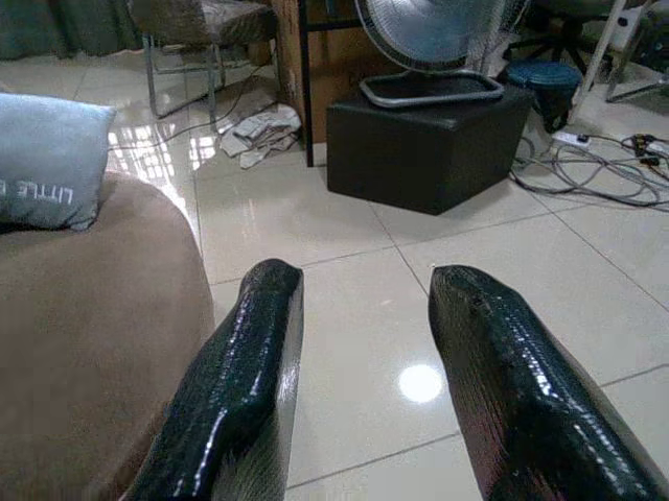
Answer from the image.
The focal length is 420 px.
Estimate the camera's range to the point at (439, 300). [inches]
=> ~3.8 inches.
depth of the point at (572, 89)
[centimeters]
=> ~129.0 centimeters.
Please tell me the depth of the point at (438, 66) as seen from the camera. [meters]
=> ~1.141 meters.
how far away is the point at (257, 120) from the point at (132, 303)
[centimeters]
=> ~113.8 centimeters.
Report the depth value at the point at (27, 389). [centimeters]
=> ~44.6 centimeters.
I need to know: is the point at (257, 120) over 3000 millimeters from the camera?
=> No.
